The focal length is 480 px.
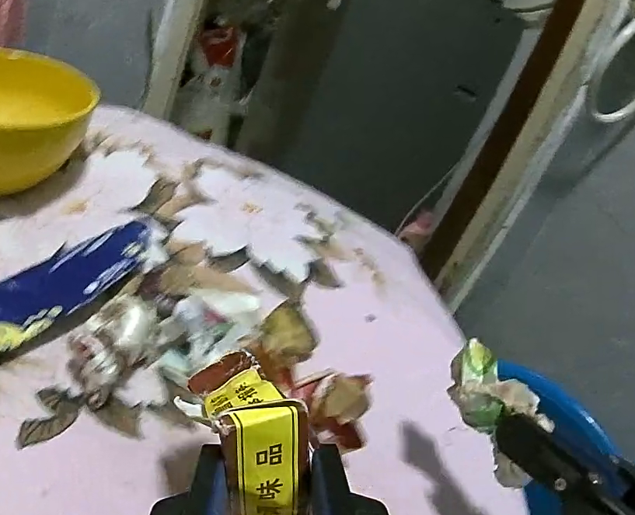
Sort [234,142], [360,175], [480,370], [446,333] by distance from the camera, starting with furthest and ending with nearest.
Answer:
[234,142], [360,175], [446,333], [480,370]

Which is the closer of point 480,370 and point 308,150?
point 480,370

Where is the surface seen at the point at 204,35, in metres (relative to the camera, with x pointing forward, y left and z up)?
(1.422, 0.343, 0.743)

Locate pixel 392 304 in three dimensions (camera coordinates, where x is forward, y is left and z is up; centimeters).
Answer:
(32.9, -5.3, -3.1)

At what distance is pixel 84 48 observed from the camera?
1.938 ft

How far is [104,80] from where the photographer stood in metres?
0.629

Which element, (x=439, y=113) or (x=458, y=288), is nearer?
(x=458, y=288)

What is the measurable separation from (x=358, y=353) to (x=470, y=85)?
43.72 inches

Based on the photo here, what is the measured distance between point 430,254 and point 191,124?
92.5 cm

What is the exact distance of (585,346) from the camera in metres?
0.819

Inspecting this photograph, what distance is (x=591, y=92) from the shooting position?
70.9 cm

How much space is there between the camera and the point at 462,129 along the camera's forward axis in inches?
49.15

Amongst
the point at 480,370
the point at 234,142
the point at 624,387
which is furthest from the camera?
the point at 234,142

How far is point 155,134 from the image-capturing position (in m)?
0.356

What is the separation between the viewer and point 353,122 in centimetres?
116.0

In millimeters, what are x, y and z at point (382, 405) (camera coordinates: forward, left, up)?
(251, -36, -80)

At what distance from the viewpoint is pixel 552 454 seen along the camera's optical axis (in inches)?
6.09

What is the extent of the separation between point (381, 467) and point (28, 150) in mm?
253

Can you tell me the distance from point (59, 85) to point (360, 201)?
105.3 centimetres

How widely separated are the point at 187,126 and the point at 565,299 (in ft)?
4.138

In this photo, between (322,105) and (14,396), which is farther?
(322,105)

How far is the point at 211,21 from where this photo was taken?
57.10 inches

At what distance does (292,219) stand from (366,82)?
2.853ft
